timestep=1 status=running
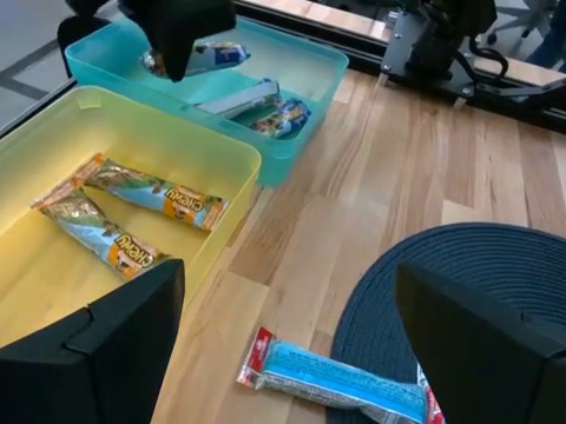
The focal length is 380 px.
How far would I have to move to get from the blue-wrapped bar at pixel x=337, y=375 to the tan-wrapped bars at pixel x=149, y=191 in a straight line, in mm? About 212 mm.
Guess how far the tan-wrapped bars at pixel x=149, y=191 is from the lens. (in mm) The depth is 328 mm.
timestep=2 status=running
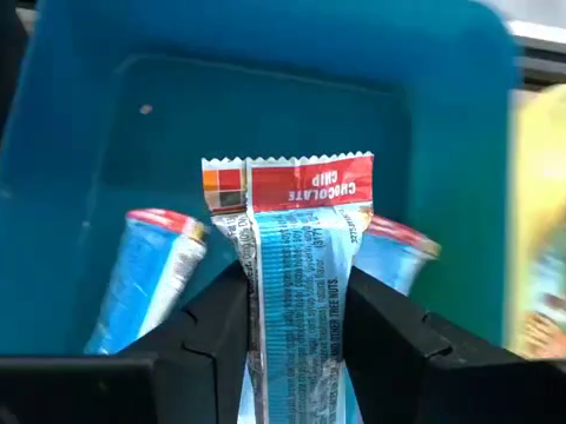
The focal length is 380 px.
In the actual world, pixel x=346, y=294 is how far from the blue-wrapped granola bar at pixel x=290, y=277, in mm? Close to 14 mm.
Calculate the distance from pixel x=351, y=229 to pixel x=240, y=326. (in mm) It's about 32 mm.
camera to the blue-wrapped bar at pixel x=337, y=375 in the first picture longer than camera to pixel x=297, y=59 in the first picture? No
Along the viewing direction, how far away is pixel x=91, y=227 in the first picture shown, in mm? Depth: 296 mm.
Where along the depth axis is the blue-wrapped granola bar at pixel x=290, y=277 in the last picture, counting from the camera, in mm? Roughly 84 mm from the viewpoint.
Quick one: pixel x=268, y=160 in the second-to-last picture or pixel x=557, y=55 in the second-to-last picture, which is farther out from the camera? Farther: pixel x=557, y=55 in the second-to-last picture
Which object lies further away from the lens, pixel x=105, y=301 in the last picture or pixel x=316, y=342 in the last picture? Pixel x=105, y=301 in the last picture is further away.
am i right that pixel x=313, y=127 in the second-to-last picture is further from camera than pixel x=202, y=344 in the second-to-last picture Yes
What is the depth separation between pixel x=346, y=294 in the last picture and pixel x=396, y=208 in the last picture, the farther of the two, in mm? 123 mm, approximately.
